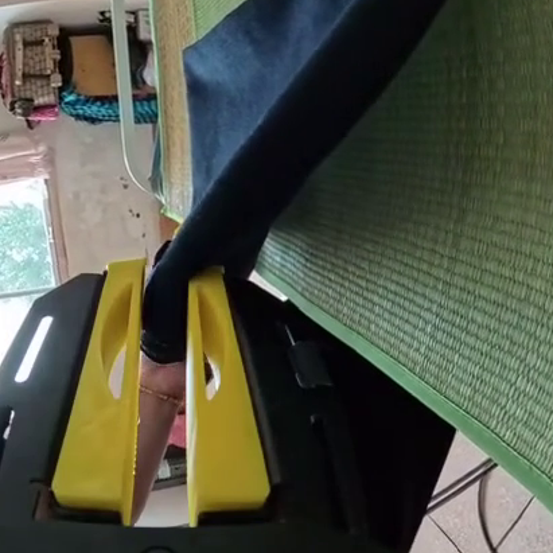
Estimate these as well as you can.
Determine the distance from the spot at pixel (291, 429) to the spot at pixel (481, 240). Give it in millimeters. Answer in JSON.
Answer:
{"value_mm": 166}
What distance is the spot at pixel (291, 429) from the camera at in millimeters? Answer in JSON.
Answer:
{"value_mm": 75}
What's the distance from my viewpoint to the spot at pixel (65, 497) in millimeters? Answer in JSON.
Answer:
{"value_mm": 52}
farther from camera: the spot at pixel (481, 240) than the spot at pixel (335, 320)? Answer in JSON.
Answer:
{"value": false}
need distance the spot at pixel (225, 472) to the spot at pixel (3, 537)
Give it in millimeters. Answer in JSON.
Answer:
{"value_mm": 40}
